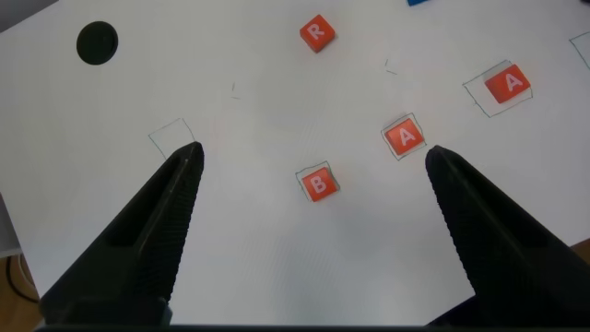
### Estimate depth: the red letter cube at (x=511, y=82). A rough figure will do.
About 326 mm

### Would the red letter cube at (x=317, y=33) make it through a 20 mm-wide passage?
No

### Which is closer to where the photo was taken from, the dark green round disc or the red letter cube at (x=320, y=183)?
The red letter cube

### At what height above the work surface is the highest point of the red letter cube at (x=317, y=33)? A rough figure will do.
About 17 mm

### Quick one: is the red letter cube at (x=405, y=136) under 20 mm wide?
No

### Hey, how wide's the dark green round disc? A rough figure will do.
About 57 mm

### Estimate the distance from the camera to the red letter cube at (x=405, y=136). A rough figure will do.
About 324 mm

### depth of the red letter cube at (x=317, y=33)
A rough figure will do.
About 340 mm

